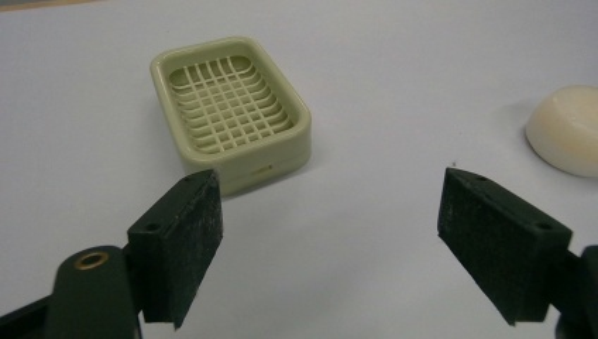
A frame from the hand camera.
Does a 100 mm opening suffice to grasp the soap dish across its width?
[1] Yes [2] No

1

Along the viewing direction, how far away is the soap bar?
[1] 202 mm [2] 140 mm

1

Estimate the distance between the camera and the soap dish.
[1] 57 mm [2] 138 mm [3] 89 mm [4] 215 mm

4

